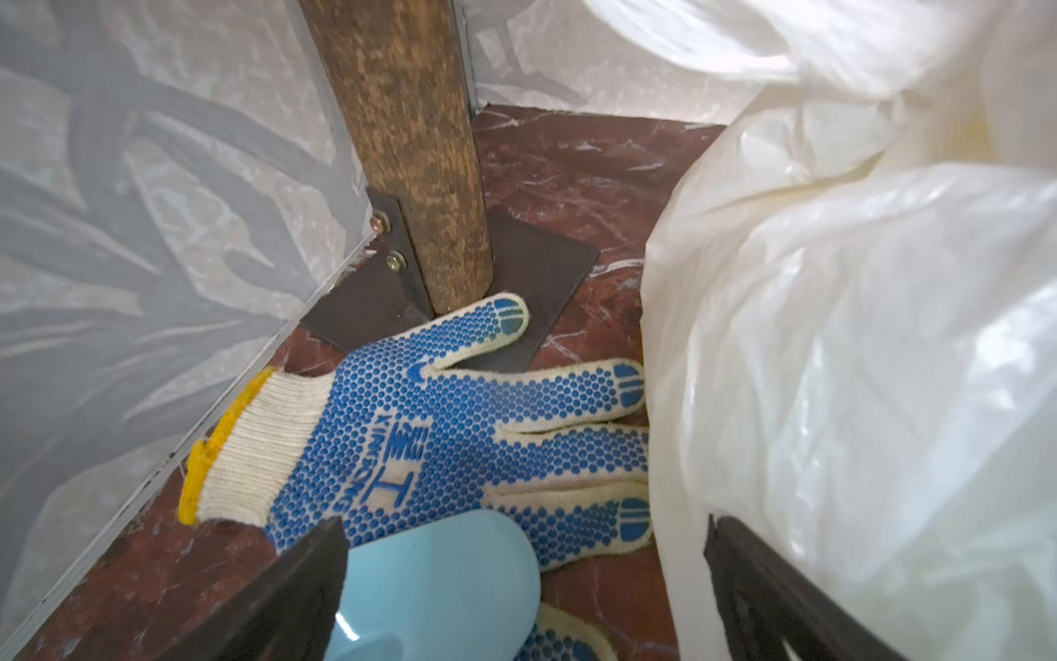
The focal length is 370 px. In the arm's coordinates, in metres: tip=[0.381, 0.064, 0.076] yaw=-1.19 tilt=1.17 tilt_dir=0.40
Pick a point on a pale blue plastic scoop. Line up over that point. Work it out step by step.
Pale blue plastic scoop: pixel (442, 586)
Where the gripper would land: (533, 569)
Error right in the image ≈ -0.034 m
Error up in the image ≈ -0.002 m
Image right, in the arm's axes = (cos(yaw), sin(yaw)) = (cos(-1.19), sin(-1.19)) = (0.372, -0.928)
Image up, in the arm's axes = (-sin(yaw), cos(yaw)) = (0.928, 0.372)
Move = error right · image right + error up · image up = -0.034 · (0.372, -0.928) + (-0.002) · (0.928, 0.372) = (-0.015, 0.031) m
Goal = tip + move = (0.381, 0.064) + (-0.015, 0.031) = (0.366, 0.095) m
Length of the move = √((-0.015)² + 0.031²) = 0.034 m
Already lined up (within 0.02 m)? 0.034 ≥ 0.02, so no
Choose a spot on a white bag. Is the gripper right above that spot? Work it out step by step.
White bag: pixel (849, 278)
Where the gripper would land: (533, 569)
Error right in the image ≈ 0.072 m
Error up in the image ≈ 0.036 m
Image right, in the arm's axes = (cos(yaw), sin(yaw)) = (cos(-1.19), sin(-1.19)) = (0.372, -0.928)
Image up, in the arm's axes = (-sin(yaw), cos(yaw)) = (0.928, 0.372)
Move = error right · image right + error up · image up = 0.072 · (0.372, -0.928) + 0.036 · (0.928, 0.372) = (0.060, -0.053) m
Goal = tip + move = (0.381, 0.064) + (0.060, -0.053) = (0.441, 0.011) m
Length of the move = √(0.060² + (-0.053)²) = 0.080 m
Lined up (within 0.02 m)? 0.080 ≥ 0.02, so no
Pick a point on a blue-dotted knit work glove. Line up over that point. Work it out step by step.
Blue-dotted knit work glove: pixel (391, 444)
Where the gripper would land: (533, 569)
Error right in the image ≈ -0.070 m
Error up in the image ≈ 0.054 m
Image right, in the arm's axes = (cos(yaw), sin(yaw)) = (cos(-1.19), sin(-1.19)) = (0.372, -0.928)
Image up, in the arm's axes = (-sin(yaw), cos(yaw)) = (0.928, 0.372)
Move = error right · image right + error up · image up = -0.070 · (0.372, -0.928) + 0.054 · (0.928, 0.372) = (0.024, 0.085) m
Goal = tip + move = (0.381, 0.064) + (0.024, 0.085) = (0.405, 0.149) m
Length of the move = √(0.024² + 0.085²) = 0.088 m
Already lined up (within 0.02 m)? 0.088 ≥ 0.02, so no
